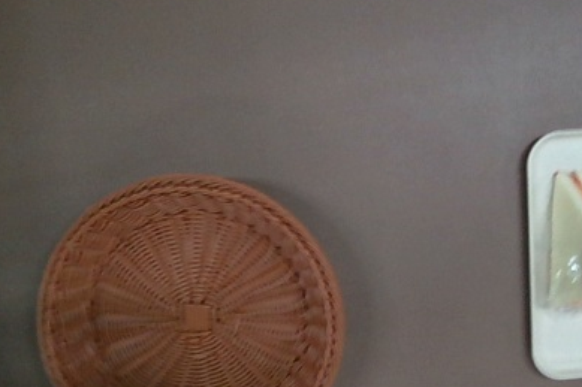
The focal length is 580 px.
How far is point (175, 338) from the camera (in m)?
0.603
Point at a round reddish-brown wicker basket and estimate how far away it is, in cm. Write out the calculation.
Position in the image: (190, 304)
Opposite edges: (39, 322), (343, 322)
Apparent size = 343 − 39 = 304 px
Real size ≈ 28.8 cm
Depth = focal length × real size ÷ apparent size = 580 × 28.8 ÷ 304 = 54.9 cm
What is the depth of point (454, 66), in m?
0.588
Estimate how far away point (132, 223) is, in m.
0.567
